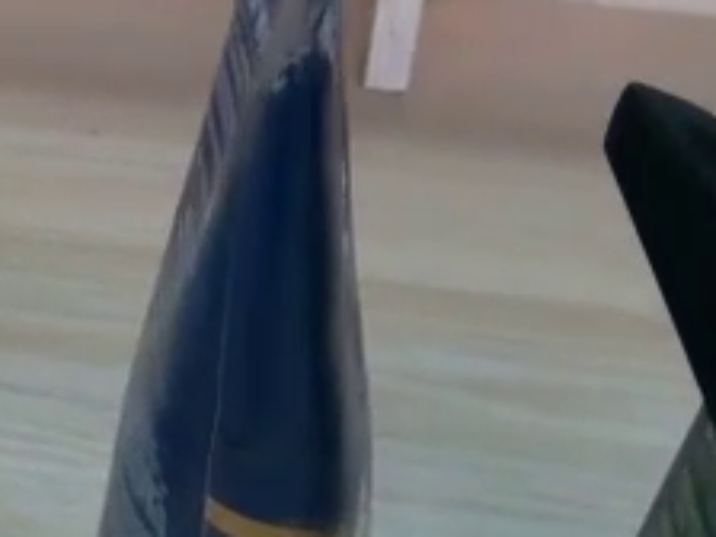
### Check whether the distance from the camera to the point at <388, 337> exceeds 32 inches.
Nope.

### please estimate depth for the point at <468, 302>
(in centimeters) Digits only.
36.7

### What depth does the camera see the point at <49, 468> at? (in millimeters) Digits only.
290

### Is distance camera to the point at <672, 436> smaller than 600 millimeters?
Yep.

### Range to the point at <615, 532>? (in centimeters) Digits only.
30.8

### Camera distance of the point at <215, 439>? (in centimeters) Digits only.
14.3

